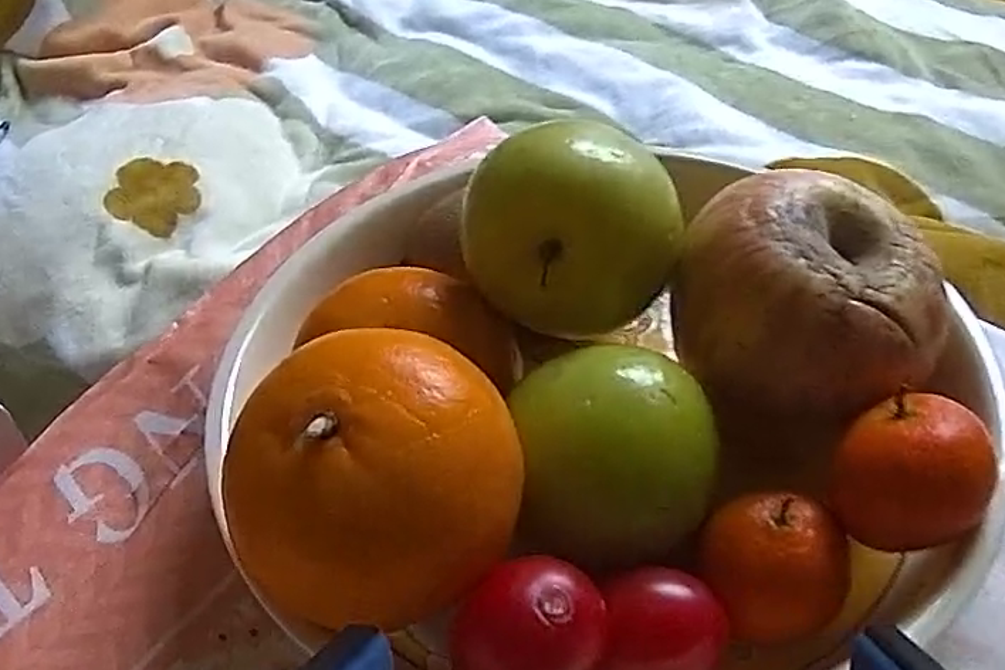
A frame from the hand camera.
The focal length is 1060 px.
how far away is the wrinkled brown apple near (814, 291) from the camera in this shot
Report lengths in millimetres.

Roughly 238 millimetres.

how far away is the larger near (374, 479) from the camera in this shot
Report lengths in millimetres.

Roughly 187 millimetres.

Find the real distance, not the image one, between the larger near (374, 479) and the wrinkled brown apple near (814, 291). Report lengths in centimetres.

About 11.0 centimetres.

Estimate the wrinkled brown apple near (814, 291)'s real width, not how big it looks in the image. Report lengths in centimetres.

Around 6.8 centimetres, I'd say.

